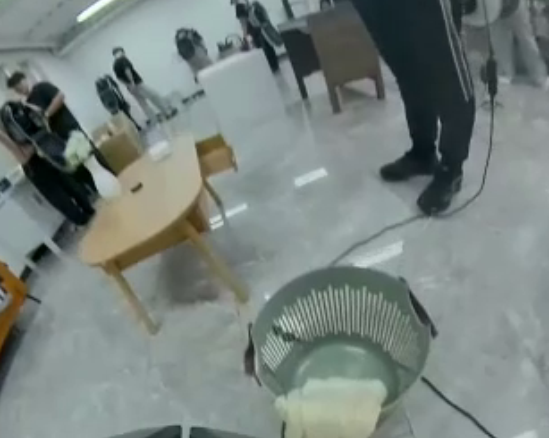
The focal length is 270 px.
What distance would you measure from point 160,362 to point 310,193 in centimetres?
109.4

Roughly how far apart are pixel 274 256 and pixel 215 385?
1.965 ft

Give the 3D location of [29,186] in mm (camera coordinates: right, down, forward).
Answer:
(-2442, -512, 2137)

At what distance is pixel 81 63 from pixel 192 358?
528.2cm

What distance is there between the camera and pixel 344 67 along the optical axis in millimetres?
2090

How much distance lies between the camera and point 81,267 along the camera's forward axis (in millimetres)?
1781

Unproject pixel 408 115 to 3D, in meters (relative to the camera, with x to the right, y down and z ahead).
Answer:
(0.558, -0.437, 1.158)

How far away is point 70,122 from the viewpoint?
2337 mm

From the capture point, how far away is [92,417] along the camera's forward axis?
70.6 centimetres

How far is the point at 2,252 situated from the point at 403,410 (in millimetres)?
3337

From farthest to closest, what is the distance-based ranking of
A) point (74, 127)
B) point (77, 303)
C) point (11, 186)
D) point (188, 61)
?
point (188, 61) → point (74, 127) → point (11, 186) → point (77, 303)

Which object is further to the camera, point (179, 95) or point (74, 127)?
point (179, 95)

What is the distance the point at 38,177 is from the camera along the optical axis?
1995 millimetres

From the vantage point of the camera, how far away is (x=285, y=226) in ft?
4.365

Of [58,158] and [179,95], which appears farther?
[179,95]

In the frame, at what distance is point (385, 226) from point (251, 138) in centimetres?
167.5

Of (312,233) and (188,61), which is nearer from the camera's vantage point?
(312,233)

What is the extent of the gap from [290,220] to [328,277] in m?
0.708

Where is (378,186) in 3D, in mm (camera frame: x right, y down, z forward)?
(493, -162, 1365)

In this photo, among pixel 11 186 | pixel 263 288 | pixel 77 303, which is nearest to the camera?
pixel 263 288

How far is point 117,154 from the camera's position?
3.573m

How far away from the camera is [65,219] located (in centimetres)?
255.2

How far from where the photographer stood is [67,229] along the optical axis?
254.6cm
